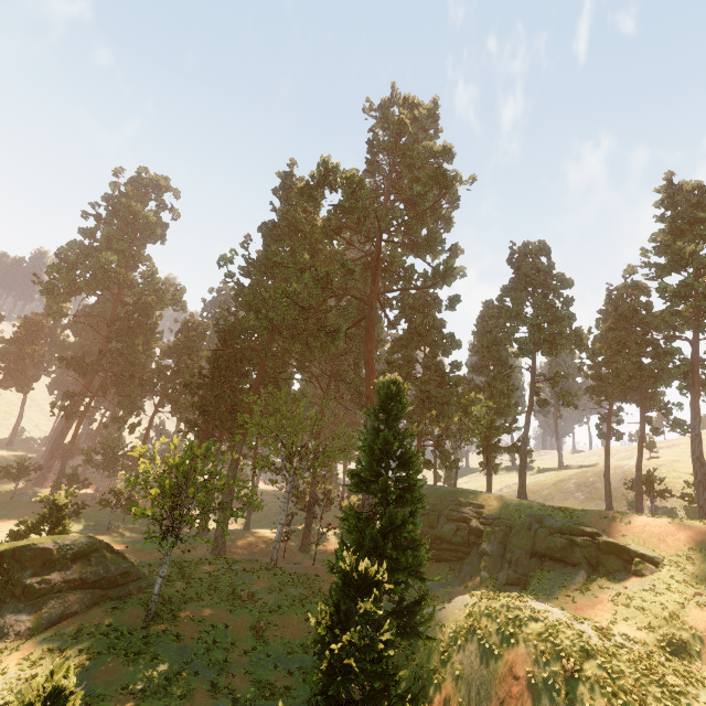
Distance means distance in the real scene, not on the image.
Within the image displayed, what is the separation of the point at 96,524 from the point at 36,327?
40.3 meters

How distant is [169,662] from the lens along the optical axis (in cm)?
1744

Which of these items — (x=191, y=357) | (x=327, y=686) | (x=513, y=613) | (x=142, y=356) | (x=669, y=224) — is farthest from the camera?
(x=191, y=357)

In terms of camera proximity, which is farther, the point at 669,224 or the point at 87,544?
the point at 669,224

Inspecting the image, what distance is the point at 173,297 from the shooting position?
5966cm

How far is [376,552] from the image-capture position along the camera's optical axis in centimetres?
1570

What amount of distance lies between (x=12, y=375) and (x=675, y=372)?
91.0 meters

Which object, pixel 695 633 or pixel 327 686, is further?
pixel 695 633

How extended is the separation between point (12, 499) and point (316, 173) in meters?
53.5

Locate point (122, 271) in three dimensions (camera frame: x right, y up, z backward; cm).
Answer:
(-3390, 1195, -5203)

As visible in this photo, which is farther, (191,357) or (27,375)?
(27,375)

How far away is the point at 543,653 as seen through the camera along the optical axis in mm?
15227

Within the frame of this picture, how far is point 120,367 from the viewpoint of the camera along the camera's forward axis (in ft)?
178

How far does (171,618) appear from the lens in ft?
67.8

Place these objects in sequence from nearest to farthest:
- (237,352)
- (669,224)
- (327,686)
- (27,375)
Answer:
(327,686), (669,224), (237,352), (27,375)

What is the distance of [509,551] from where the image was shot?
2981 cm

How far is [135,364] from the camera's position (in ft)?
168

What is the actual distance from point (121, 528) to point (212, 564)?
1799cm

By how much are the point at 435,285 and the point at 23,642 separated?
1464 inches

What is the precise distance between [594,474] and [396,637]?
48109 mm

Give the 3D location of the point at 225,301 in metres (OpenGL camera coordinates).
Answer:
(-27.21, 10.95, -75.38)

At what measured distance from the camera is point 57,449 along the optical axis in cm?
5238

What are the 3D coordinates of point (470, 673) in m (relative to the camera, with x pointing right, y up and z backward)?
(5.42, -14.78, -16.28)
